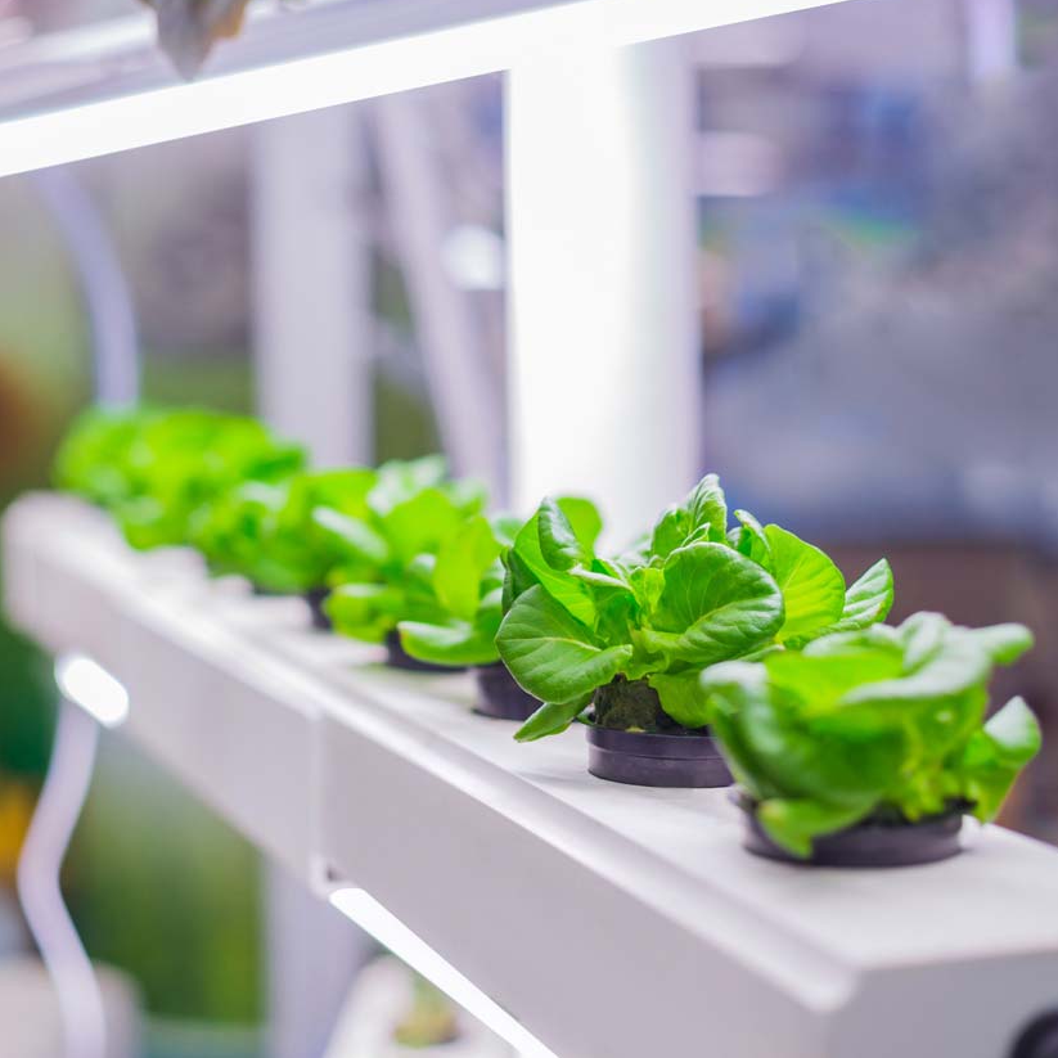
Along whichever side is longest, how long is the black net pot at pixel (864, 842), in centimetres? 5.5 centimetres
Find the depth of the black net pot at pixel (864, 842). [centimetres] 61.5 centimetres
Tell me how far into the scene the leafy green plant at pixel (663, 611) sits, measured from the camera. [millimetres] 676 millimetres
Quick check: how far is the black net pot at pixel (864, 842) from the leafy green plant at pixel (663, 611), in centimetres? 9.3 centimetres
